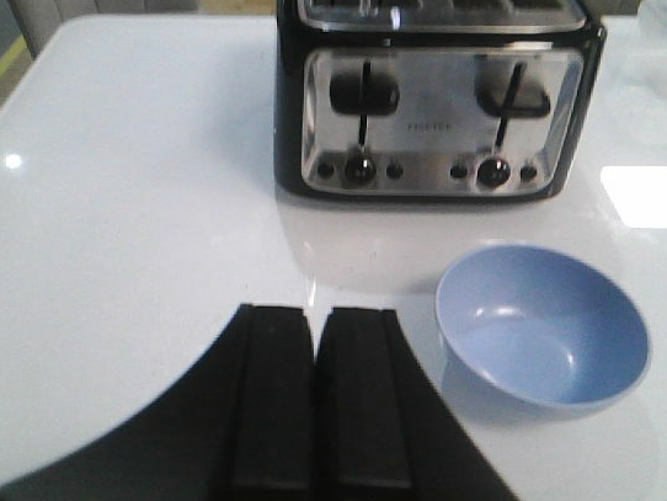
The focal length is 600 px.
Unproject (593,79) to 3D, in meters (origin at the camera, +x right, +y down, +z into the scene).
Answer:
(0.201, -0.132, 0.467)

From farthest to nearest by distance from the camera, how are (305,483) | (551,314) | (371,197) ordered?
1. (371,197)
2. (551,314)
3. (305,483)

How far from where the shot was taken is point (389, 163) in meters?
0.516

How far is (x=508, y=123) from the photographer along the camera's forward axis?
19.31 inches

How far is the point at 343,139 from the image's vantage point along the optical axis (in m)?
0.502

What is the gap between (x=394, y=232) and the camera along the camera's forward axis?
535 millimetres

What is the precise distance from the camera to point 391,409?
87 mm

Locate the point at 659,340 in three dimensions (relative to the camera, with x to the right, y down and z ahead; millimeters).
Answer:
(240, 66, 461)

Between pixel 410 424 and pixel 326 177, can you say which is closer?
pixel 410 424

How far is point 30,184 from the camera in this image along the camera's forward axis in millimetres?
570

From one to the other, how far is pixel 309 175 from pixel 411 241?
106 mm

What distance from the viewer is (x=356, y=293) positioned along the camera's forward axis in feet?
1.583

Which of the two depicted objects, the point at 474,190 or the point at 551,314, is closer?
the point at 551,314

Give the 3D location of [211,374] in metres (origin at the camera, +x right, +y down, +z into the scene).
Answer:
(-0.018, 0.018, 0.091)

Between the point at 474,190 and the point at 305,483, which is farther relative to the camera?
the point at 474,190

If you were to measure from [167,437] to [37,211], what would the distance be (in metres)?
0.534

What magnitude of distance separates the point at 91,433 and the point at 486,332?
28.1 centimetres

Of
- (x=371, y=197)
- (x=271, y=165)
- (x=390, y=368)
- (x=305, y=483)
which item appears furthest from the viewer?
(x=271, y=165)

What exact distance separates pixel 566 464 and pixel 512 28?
0.299 metres

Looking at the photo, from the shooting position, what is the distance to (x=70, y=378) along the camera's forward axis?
424mm

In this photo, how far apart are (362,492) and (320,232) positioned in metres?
0.462

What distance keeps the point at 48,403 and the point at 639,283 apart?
45.3 centimetres

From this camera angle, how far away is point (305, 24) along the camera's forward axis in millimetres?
445
